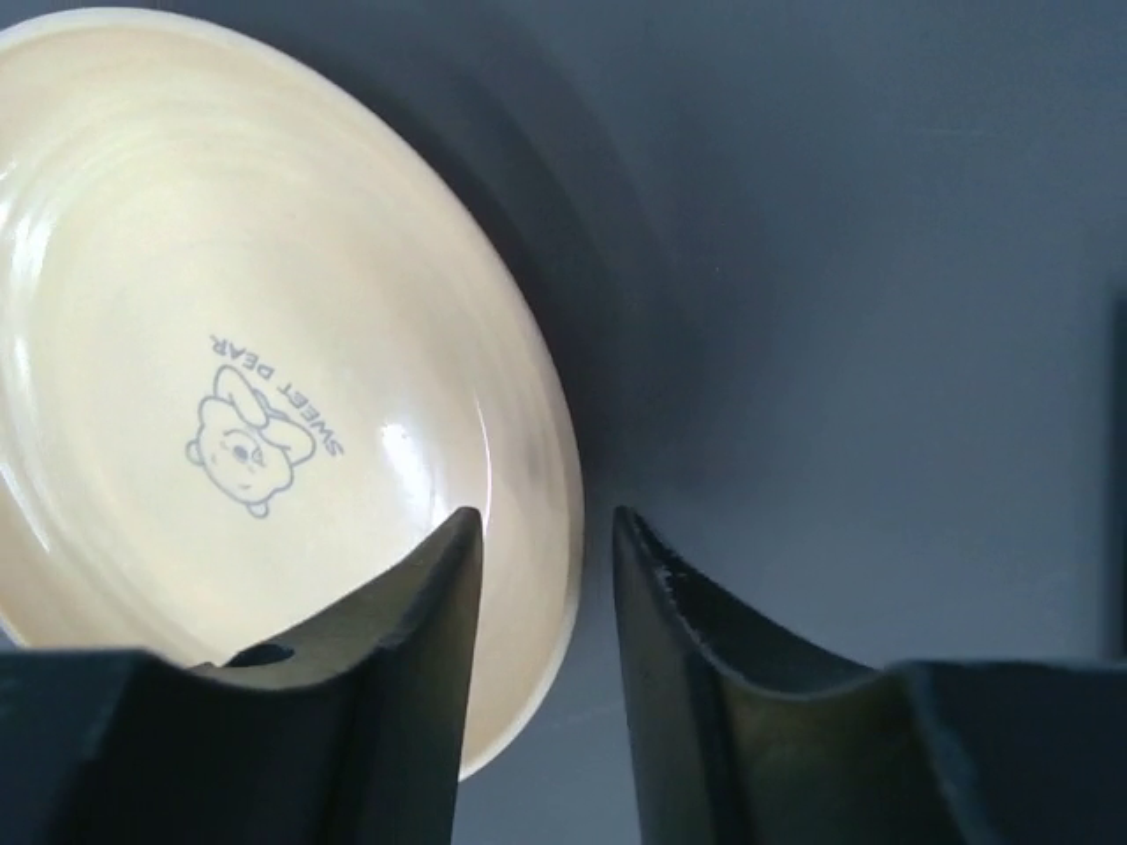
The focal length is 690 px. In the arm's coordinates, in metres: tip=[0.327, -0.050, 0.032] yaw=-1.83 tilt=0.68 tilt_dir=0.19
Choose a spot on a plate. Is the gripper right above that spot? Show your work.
Plate: at (275, 360)
Spot straight below the gripper: (555, 511)
Gap right in the image ≈ -0.073 m
Gap up in the image ≈ 0.029 m
Image right, in the arm's axes = (cos(yaw), sin(yaw)) = (cos(-1.83), sin(-1.83)) = (-0.256, -0.967)
Image up, in the arm's axes = (-sin(yaw), cos(yaw)) = (0.967, -0.256)
Move = gap right × image right + gap up × image up = -0.073 × (-0.256, -0.967) + 0.029 × (0.967, -0.256) = (0.047, 0.063) m
New position = tip + move = (0.327, -0.050) + (0.047, 0.063) = (0.374, 0.013) m
Length of the move = √(0.047² + 0.063²) = 0.079 m
Lined up (within 0.02 m)? 0.079 ≥ 0.02, so no
